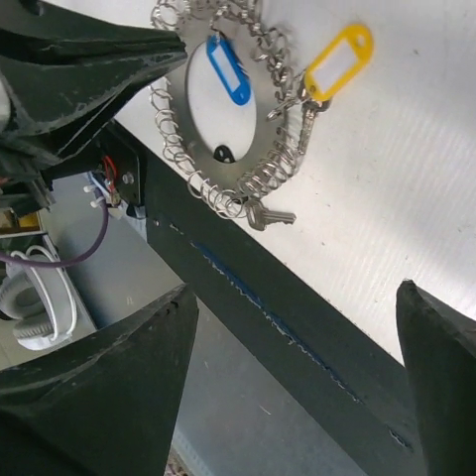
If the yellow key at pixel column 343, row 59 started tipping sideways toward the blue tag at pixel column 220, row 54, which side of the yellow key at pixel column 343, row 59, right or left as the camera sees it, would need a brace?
left

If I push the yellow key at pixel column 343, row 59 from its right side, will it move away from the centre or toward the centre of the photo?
toward the centre

